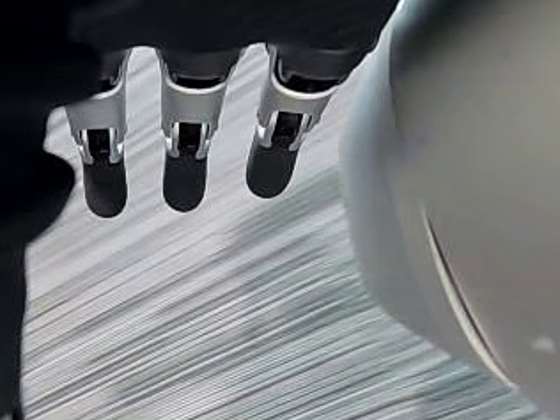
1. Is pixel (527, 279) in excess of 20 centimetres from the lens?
no
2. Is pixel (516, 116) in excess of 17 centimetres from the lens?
no
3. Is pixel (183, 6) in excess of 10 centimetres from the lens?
no
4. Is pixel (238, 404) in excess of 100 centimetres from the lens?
no
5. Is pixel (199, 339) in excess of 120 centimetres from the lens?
no
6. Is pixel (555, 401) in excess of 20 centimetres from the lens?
no
